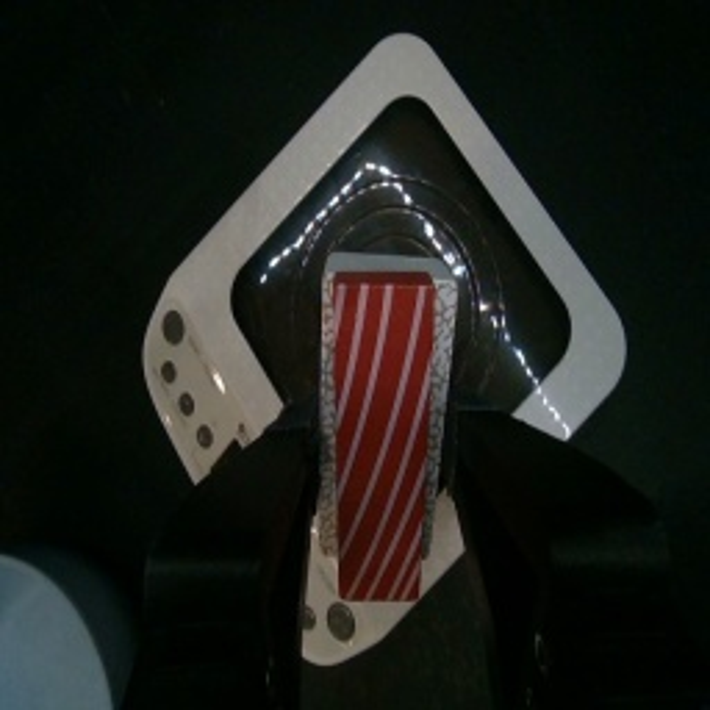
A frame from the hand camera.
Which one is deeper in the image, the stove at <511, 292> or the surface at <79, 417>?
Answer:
the surface at <79, 417>
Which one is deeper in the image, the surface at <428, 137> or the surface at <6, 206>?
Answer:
the surface at <6, 206>
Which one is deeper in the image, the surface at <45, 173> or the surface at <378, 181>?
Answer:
the surface at <45, 173>
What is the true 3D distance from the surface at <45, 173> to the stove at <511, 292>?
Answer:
9.8 inches
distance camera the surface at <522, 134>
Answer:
8.1 inches
